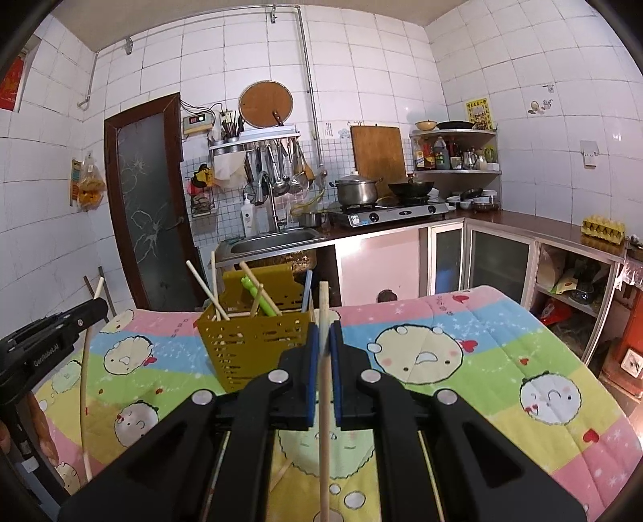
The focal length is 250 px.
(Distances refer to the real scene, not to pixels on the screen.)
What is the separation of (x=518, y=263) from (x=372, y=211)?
90.0 centimetres

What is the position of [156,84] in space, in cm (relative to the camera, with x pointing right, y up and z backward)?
(-119.1, 128.9, -111.0)

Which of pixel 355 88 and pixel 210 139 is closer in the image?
pixel 210 139

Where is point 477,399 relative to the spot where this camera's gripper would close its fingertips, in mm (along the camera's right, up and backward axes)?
(191, -132, -99)

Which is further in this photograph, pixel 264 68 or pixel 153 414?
pixel 264 68

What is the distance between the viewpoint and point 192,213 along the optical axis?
133.2 centimetres

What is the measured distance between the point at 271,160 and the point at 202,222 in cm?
61.4

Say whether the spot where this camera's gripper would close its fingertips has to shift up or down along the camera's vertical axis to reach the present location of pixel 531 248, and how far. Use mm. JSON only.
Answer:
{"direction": "up", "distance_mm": 114}

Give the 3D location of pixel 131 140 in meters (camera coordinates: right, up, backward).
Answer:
(-1.356, 0.875, -1.194)

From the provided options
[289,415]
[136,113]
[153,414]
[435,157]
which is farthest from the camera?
[435,157]

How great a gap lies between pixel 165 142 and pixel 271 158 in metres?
0.776

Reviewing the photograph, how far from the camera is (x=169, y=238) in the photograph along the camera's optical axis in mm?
1480

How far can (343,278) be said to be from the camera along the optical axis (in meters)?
1.317

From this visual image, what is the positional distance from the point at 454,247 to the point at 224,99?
6.042ft

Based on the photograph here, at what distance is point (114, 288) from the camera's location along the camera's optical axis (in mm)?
1397

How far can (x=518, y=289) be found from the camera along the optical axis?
1087 mm

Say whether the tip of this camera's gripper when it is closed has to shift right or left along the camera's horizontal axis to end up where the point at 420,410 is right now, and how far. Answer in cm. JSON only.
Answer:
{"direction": "right", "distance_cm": 2.9}

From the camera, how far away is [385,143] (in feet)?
5.610

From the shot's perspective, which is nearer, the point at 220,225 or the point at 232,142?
the point at 232,142

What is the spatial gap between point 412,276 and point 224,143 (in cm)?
145.1

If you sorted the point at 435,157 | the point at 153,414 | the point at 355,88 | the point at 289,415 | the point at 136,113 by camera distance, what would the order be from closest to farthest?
the point at 289,415 < the point at 153,414 < the point at 136,113 < the point at 355,88 < the point at 435,157

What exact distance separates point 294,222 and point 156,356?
52.57 inches

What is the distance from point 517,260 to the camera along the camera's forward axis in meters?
1.067

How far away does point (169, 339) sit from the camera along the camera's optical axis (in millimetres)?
456

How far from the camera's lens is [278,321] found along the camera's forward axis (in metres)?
0.284

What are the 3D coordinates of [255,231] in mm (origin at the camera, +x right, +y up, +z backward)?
(-442, 209, -1582)

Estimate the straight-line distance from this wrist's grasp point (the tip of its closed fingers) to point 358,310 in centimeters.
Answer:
37.3
